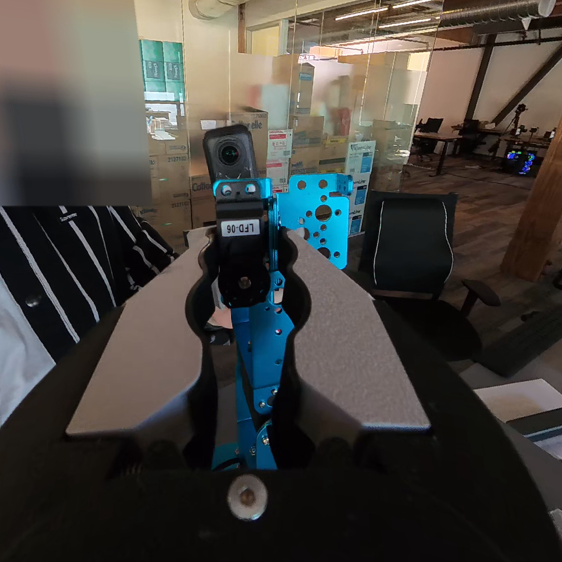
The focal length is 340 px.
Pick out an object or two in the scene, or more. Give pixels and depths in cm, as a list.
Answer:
- black servo [239,266]: 14.0 cm

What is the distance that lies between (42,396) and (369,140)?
12.378ft

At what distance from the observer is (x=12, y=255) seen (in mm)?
322

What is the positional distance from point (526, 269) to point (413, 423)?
12.288 ft

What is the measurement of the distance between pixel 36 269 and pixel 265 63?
2.637 meters

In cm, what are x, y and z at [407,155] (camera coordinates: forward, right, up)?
(385.3, 140.6, 144.1)

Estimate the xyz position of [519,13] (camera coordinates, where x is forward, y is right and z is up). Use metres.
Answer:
(4.623, 3.188, 3.636)

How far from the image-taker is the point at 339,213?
0.160 meters

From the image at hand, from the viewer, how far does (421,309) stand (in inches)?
70.53

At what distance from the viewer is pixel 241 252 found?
138 millimetres

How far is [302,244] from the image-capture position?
4.78 inches

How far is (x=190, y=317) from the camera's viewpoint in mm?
89

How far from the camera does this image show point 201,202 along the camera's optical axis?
2598 mm

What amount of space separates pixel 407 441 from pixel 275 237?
9.4 centimetres

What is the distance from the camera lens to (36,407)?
0.212ft
